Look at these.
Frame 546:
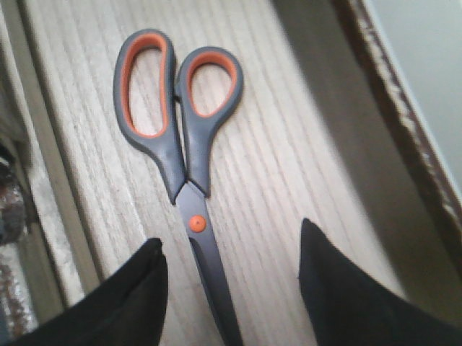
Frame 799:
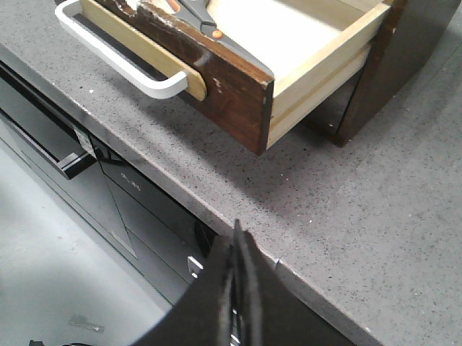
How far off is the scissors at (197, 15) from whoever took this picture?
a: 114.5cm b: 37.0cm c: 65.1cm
b
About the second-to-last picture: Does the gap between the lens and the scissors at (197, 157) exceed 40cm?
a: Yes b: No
b
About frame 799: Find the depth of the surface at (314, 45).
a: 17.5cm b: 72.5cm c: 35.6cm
c
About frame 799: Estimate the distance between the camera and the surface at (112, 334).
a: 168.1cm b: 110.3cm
b
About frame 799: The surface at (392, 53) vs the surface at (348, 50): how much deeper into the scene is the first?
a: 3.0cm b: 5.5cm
b
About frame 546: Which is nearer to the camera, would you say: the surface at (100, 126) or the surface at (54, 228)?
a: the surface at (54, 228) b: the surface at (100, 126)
a
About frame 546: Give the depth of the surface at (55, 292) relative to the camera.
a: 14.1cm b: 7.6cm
a
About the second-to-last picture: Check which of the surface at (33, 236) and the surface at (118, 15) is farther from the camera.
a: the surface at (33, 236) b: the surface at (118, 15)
b
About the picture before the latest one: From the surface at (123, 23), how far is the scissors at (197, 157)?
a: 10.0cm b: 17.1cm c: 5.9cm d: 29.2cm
a
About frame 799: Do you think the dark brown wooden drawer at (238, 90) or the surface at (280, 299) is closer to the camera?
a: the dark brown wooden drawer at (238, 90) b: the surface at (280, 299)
b
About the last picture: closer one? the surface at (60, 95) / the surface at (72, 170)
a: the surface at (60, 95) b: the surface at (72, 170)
a
